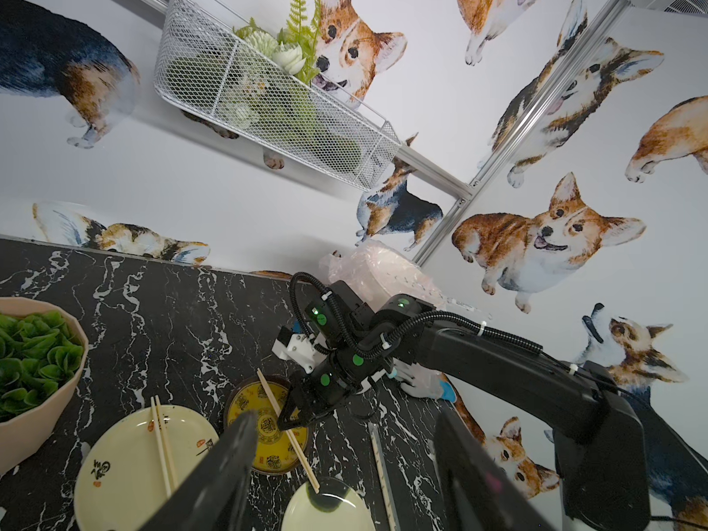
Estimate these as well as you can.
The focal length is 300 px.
camera depth of pixel x=653, y=453 - 22.4 inches
pixel x=329, y=412 camera range - 17.0 inches
distance from camera to pixel x=367, y=21 - 20.9 inches
camera-to-pixel x=56, y=51 distance - 15.4 inches
